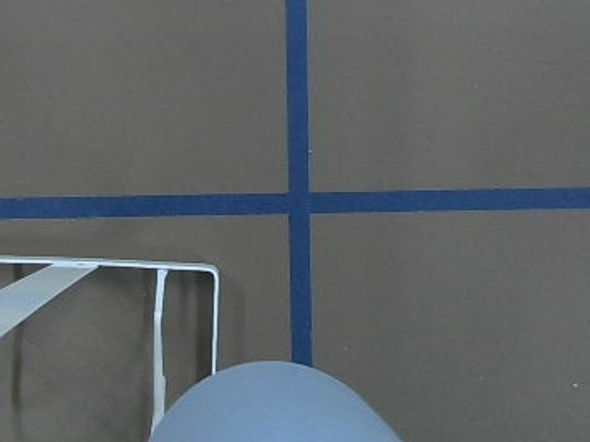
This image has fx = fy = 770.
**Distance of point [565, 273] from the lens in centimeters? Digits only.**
37.4

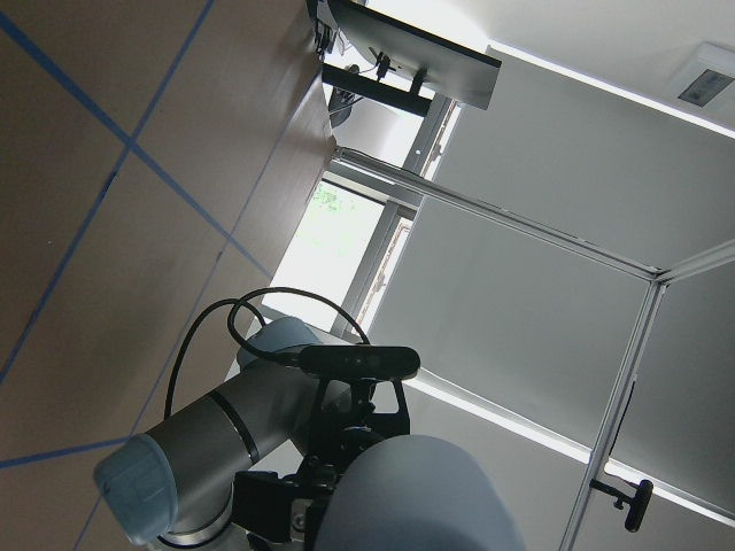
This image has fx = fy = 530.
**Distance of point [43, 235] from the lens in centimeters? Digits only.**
53.8

